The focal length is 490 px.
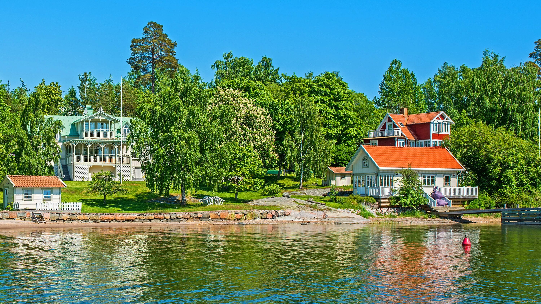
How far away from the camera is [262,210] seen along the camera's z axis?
155 ft

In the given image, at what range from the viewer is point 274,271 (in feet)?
74.2

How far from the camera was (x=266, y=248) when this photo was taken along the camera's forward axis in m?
29.1

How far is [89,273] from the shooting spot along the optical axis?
21.6 m

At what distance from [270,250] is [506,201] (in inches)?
1431

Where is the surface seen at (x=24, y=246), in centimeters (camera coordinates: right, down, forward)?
(-1447, 555, 2897)

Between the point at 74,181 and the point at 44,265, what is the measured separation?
3823 centimetres

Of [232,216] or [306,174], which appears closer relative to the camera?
[232,216]

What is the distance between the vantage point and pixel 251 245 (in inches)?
1204

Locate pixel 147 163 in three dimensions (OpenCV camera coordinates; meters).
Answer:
(-12.01, 1.11, 48.25)

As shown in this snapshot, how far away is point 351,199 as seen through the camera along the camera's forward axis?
51.2 m

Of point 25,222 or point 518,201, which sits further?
point 518,201

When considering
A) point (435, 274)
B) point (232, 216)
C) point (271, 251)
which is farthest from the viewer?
point (232, 216)

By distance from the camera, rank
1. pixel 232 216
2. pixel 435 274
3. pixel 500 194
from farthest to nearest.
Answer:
1. pixel 500 194
2. pixel 232 216
3. pixel 435 274

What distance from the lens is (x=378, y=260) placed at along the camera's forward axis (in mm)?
25453

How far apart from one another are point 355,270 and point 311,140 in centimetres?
4044

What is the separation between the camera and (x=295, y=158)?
2445 inches

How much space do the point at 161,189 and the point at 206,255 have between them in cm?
2174

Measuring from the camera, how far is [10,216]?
3997cm

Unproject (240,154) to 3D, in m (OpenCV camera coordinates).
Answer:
(-3.25, 0.32, 53.34)

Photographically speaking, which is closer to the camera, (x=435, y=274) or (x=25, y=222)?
(x=435, y=274)

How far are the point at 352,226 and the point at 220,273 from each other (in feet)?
82.3

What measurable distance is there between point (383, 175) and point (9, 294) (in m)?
41.9
